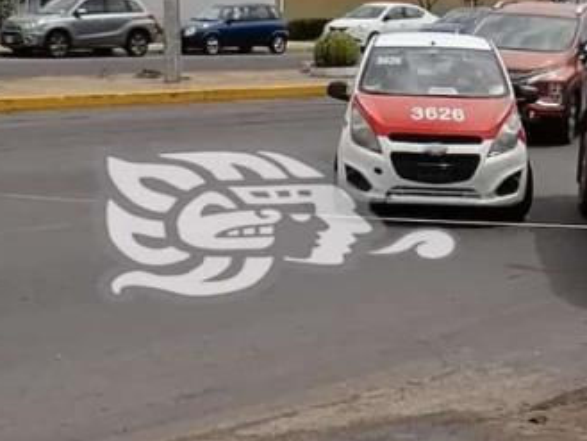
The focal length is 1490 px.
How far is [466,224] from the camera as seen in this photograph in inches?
496

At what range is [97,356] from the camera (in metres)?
8.01

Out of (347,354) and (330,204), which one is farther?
(330,204)

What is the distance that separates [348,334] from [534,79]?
1019cm

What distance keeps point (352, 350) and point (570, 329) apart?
1.52 meters

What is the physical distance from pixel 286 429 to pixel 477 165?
19.4 feet

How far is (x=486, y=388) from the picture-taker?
301 inches

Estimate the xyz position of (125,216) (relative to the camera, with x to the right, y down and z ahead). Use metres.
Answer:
(-1.41, -0.03, 12.45)

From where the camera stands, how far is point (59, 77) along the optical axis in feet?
93.0

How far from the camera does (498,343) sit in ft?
28.4

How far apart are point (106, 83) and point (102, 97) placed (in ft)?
10.3

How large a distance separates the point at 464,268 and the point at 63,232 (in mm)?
3131

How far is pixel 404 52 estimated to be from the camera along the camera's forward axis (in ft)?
45.4

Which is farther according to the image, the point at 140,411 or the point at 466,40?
the point at 466,40

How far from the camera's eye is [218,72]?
32202mm

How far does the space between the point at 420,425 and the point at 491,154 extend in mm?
5748

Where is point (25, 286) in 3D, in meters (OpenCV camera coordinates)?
(-1.74, 0.43, 9.63)

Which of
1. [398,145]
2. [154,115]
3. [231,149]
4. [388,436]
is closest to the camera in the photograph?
[388,436]

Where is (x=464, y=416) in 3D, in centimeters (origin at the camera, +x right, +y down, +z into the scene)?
(82, 94, 710)

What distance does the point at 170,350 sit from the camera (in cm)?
819

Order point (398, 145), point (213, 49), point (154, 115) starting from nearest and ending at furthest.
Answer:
point (398, 145), point (154, 115), point (213, 49)

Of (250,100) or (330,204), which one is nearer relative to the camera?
(330,204)

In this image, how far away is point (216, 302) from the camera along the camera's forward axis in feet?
30.9
